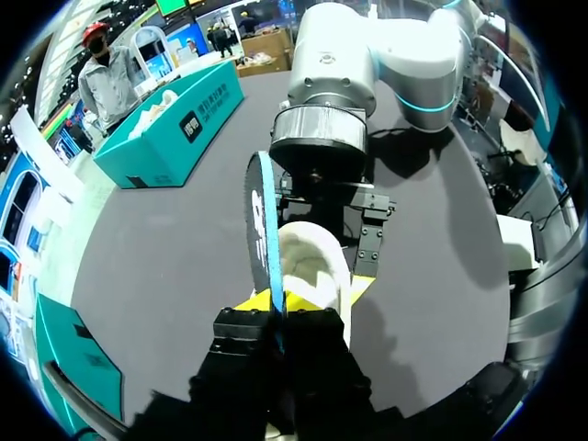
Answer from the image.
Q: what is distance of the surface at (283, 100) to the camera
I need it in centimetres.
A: ~45.9 centimeters
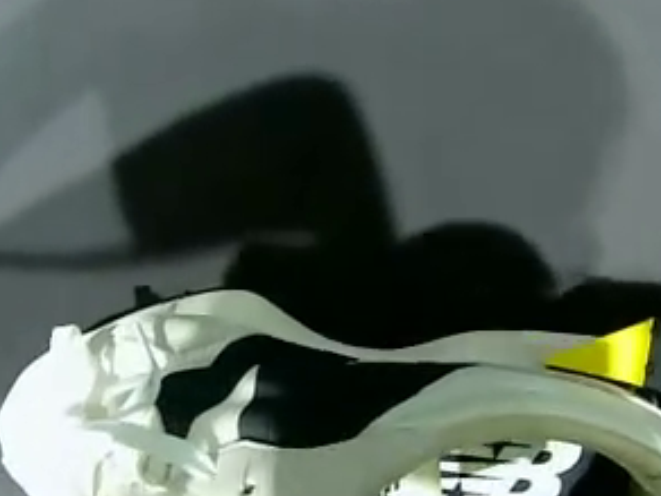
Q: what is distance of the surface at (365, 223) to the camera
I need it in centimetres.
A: ~19.3 centimeters
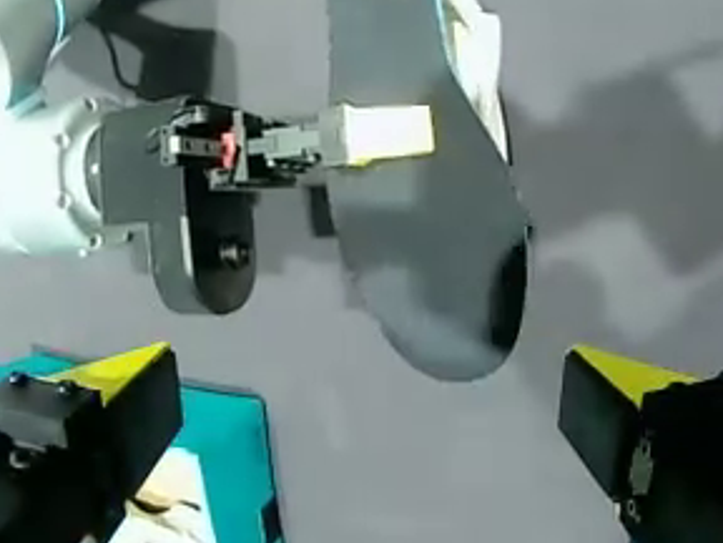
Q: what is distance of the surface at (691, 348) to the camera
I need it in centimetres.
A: ~44.1 centimeters
